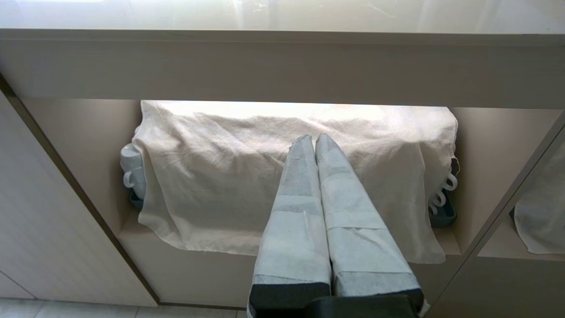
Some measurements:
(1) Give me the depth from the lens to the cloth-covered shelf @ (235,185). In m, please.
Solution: 0.729 metres.
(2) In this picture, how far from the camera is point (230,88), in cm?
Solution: 44.8 centimetres.
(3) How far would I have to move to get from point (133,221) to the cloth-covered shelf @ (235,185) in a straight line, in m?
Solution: 0.289 metres.
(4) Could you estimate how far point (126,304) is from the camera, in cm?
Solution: 102.2 centimetres.
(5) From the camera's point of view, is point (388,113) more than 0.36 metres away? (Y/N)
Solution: Y.
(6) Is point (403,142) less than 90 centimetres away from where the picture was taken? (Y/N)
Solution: Y.
